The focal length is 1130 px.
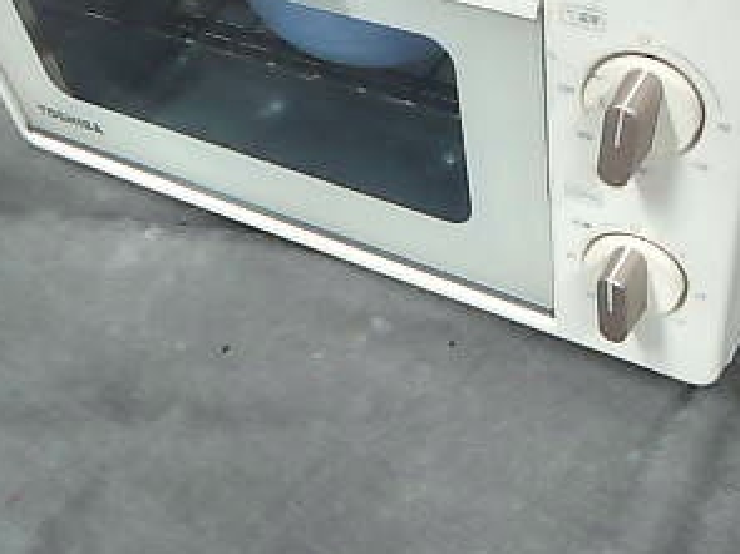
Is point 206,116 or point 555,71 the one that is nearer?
point 555,71

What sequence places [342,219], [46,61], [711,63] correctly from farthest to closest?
[46,61] > [342,219] > [711,63]

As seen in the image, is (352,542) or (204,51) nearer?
(352,542)

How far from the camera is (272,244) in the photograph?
0.535 m

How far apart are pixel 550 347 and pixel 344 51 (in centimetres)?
15.3

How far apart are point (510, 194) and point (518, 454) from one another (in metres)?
0.108

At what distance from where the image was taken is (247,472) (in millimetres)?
451

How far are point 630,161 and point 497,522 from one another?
0.518 ft

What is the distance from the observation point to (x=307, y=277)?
1.699ft

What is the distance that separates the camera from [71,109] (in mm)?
547

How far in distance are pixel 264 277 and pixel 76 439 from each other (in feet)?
0.372

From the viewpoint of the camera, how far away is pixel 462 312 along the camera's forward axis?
491 mm

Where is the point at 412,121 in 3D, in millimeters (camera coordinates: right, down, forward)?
(15, -56, 409)

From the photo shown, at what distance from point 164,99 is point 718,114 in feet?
0.842

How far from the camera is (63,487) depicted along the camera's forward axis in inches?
18.10

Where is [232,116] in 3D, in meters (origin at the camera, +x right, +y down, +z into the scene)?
(-0.058, -0.067, 0.476)

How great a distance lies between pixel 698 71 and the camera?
31.4 centimetres

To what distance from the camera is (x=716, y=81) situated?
316 millimetres

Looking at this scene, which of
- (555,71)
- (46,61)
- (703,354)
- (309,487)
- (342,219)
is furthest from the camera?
(46,61)

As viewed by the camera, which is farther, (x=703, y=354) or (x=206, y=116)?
(x=206, y=116)

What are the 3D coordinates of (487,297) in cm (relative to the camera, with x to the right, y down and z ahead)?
(4.7, 0.8, 45.0)

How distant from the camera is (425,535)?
16.62 inches

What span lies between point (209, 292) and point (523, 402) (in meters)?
0.157
